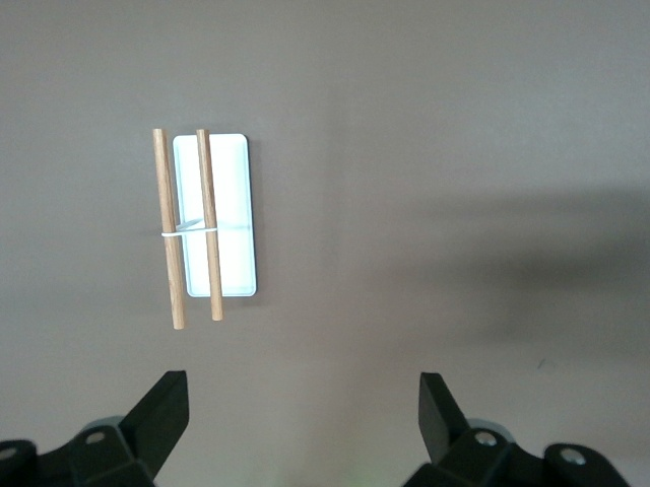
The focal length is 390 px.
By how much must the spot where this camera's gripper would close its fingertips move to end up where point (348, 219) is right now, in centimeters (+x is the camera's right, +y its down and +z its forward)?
(4.1, -10.4, 41.8)

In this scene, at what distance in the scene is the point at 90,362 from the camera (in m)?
0.64

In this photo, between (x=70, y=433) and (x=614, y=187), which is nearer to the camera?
(x=614, y=187)

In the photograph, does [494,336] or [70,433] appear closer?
[494,336]

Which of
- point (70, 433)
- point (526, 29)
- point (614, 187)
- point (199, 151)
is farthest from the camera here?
point (70, 433)

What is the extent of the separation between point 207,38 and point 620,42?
561mm

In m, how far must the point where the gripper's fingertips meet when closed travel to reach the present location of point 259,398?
0.52

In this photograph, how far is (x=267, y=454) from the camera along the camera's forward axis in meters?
0.66

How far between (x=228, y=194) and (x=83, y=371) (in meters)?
0.38

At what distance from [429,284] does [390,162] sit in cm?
19.1

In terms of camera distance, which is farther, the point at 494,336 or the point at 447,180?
the point at 494,336

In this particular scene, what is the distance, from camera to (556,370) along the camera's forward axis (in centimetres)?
61.6

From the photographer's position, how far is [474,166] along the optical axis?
56.3cm

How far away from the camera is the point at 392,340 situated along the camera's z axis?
0.61 metres

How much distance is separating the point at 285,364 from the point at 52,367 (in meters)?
0.38

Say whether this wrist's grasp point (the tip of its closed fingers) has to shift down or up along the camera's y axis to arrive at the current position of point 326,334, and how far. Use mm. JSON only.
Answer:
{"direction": "down", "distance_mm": 73}

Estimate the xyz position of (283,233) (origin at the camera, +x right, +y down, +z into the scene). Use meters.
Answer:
(-0.066, -0.021, 0.588)

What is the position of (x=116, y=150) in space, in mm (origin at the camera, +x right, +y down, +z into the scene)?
(-311, -143, 573)

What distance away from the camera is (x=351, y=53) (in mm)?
540

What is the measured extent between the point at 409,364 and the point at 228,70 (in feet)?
1.69

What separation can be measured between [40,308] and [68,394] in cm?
15.0

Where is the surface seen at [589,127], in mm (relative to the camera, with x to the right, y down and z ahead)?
(368, -170, 549)

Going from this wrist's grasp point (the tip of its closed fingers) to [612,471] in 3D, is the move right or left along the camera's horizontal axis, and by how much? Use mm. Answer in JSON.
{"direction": "right", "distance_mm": 77}

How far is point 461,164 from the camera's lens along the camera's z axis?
0.56 m

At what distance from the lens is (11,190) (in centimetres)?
58.7

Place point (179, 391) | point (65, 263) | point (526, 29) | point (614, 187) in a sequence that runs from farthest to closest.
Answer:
point (65, 263), point (614, 187), point (526, 29), point (179, 391)

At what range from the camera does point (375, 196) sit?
1.886 ft
